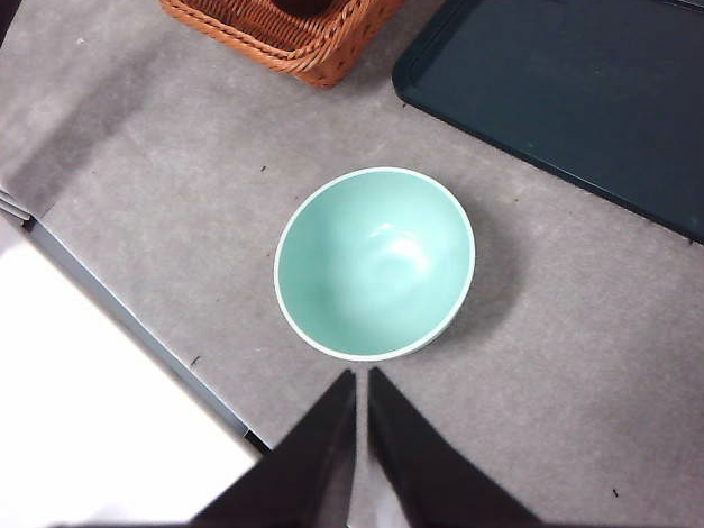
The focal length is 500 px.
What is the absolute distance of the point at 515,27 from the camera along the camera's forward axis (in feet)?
1.256

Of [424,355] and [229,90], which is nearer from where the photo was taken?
[424,355]

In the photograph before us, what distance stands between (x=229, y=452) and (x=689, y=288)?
0.977 ft

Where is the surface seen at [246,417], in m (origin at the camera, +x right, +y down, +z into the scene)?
(-0.070, 0.102, 0.338)

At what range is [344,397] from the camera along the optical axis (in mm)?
105

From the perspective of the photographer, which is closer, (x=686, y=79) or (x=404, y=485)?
(x=404, y=485)

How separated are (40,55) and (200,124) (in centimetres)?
25.4

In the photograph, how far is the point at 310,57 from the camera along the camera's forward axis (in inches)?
14.02

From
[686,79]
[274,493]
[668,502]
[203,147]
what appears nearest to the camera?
[274,493]

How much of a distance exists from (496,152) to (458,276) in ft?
0.363

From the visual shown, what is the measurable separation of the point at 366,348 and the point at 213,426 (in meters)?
0.125

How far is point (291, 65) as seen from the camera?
1.175 feet

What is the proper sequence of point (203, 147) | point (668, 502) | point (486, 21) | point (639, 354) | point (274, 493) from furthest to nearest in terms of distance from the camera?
point (203, 147), point (486, 21), point (639, 354), point (668, 502), point (274, 493)

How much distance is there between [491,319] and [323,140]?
19.3 centimetres

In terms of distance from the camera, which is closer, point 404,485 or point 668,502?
point 404,485

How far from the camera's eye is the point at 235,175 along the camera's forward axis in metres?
0.416

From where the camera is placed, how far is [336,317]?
33.0cm

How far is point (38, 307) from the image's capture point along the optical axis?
1.406ft

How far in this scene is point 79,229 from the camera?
1.457 feet

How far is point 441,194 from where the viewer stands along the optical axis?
0.969ft

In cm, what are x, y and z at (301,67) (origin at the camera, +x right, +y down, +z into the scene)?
(-3.5, -13.8, 35.8)

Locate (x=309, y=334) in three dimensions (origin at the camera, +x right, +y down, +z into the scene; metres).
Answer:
(-0.024, 0.040, 0.290)

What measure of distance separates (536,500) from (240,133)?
0.345 metres
